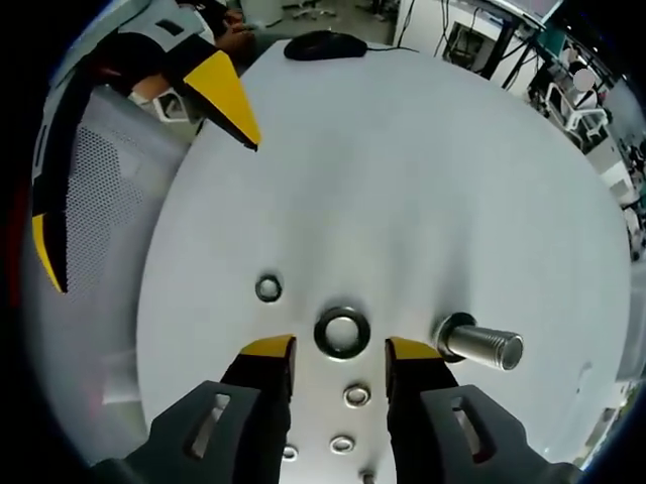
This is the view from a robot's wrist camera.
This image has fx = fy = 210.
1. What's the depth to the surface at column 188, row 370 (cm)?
12.5 centimeters.
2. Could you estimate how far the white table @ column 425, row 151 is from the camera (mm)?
161 millimeters.
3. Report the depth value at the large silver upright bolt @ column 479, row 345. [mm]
80 millimeters.
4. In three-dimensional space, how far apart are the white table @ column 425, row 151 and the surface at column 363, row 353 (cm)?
16.8 centimeters.
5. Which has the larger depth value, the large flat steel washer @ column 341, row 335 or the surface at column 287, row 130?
The surface at column 287, row 130.
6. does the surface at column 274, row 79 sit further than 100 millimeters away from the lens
Yes.
